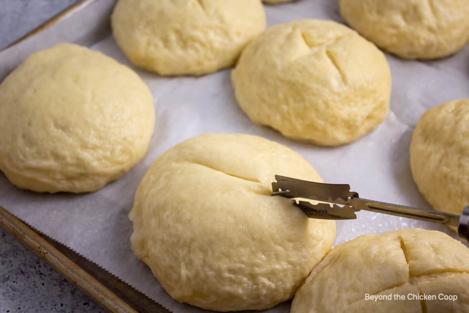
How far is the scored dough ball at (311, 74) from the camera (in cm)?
43.5
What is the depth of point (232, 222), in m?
0.372
